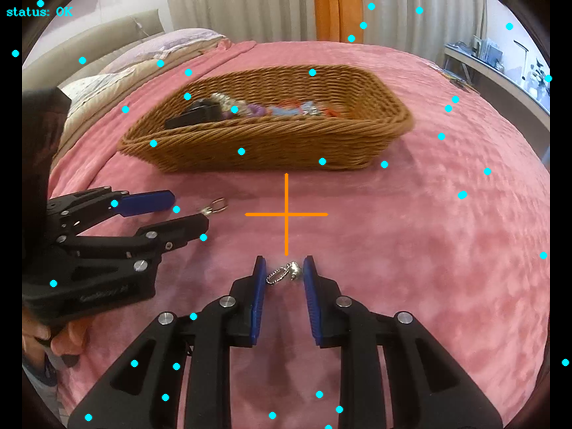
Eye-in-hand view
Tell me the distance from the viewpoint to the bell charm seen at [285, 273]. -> 12.3cm
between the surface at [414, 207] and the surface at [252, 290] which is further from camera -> The surface at [414, 207]
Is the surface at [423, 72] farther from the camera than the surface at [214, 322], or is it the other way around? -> The surface at [423, 72]
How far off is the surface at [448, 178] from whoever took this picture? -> 15.8cm
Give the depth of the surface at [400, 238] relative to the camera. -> 12.9cm
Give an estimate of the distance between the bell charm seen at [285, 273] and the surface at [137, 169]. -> 24.2cm
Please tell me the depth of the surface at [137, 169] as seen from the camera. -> 21.7cm
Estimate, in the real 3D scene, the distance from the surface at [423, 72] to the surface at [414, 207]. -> 72.2cm
